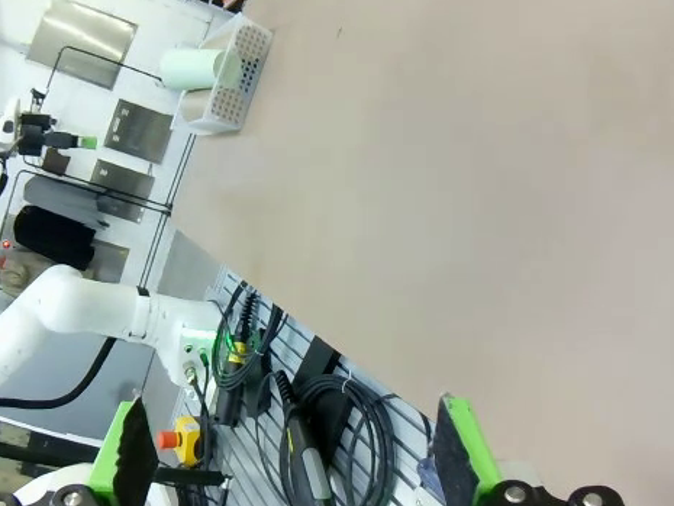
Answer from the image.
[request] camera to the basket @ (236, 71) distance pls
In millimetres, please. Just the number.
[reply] 865
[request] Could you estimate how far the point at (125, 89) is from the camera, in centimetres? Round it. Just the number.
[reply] 394
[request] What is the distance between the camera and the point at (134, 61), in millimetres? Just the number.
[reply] 3932
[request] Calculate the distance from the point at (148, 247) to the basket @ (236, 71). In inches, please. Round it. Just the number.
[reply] 147
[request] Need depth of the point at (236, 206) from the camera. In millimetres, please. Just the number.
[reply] 804
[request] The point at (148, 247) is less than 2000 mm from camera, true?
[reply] no
